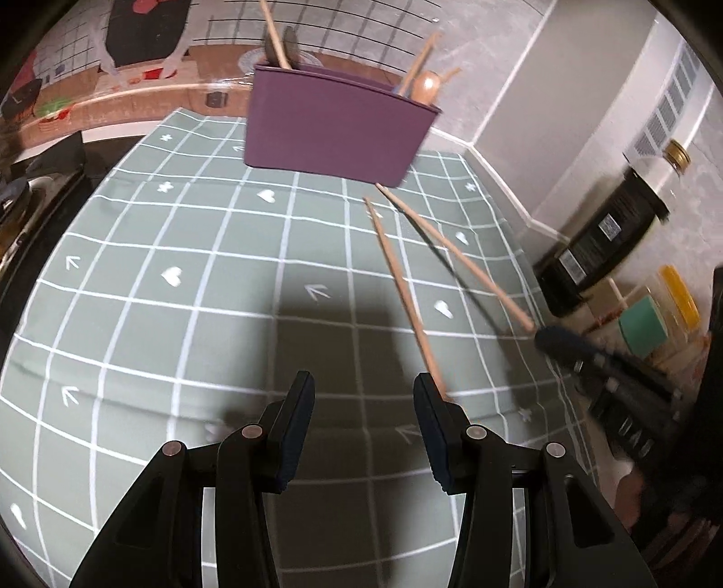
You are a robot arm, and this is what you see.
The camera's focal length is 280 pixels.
distance from camera to the purple utensil holder located at <334, 131> - 22.6 centimetres
the green grid mat located at <180, 271> depth estimate - 15.4 centimetres
camera-nearest of the spot at pixel <317, 462> and the spot at pixel <520, 98> - The spot at pixel <317, 462>
estimated depth of the spot at pixel <490, 388> - 17.9 centimetres
the spot at pixel <401, 278> depth beyond the spot at pixel <235, 320> - 5.8 centimetres
depth at the spot at pixel <325, 255> - 20.2 centimetres
